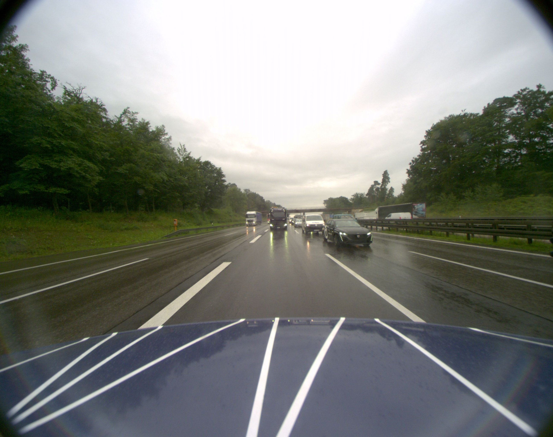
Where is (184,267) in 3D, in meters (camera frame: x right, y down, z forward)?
(-3.46, 1.72, 7.24)

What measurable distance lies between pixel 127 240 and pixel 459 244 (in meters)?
23.4

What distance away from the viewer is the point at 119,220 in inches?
820

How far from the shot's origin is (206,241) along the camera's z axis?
16393 mm

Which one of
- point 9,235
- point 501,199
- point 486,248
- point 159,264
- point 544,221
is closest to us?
point 544,221

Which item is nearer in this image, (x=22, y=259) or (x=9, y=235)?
(x=22, y=259)

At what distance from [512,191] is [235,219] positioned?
6428 cm

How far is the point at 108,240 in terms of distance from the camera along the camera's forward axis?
1520 centimetres

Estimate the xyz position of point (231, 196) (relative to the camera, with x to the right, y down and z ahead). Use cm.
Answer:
(-1858, -977, 7843)

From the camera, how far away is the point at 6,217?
1341 centimetres

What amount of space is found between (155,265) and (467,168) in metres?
66.1

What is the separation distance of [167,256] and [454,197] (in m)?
55.9

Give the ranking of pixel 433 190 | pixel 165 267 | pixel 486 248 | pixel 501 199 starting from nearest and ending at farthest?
pixel 165 267 → pixel 486 248 → pixel 501 199 → pixel 433 190

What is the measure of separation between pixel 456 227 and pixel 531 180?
139ft

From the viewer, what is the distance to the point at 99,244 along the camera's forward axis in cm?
1419

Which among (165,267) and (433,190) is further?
(433,190)

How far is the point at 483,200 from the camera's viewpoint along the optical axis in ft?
121

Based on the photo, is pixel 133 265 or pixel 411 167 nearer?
pixel 133 265

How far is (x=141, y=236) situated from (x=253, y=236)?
430 inches

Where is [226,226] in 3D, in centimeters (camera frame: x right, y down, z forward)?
(-1102, 132, 4145)

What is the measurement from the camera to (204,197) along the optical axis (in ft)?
147

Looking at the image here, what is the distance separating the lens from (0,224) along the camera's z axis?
11.5m

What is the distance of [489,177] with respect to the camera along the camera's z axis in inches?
1977
